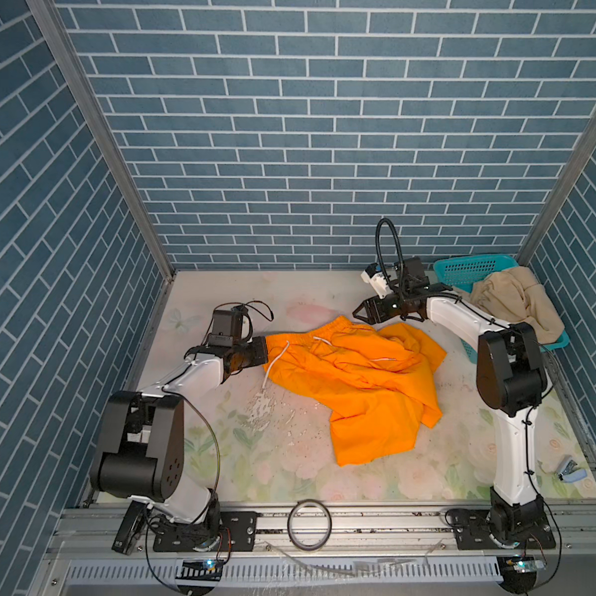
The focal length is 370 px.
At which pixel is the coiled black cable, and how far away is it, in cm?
(323, 542), 73.3 cm
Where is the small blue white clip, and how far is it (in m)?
(570, 473), 0.810 m
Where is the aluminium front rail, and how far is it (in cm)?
(353, 552), 73.4 cm
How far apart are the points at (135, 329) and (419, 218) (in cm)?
92.1
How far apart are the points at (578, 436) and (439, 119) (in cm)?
85.6
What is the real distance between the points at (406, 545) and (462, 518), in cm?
12.9
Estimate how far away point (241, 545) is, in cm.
73.4
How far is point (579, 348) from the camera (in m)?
0.973
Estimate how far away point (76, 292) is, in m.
0.821
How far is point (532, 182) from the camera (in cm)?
103.2
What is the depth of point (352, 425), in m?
0.887
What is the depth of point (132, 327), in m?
1.068
